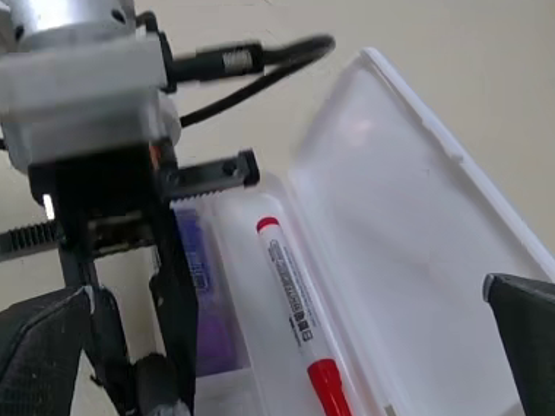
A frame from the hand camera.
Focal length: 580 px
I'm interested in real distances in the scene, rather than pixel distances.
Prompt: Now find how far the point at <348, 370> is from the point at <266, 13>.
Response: About 40.0 cm.

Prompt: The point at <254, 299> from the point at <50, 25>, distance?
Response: About 16.3 cm.

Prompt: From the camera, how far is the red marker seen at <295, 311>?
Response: About 28.5 cm.

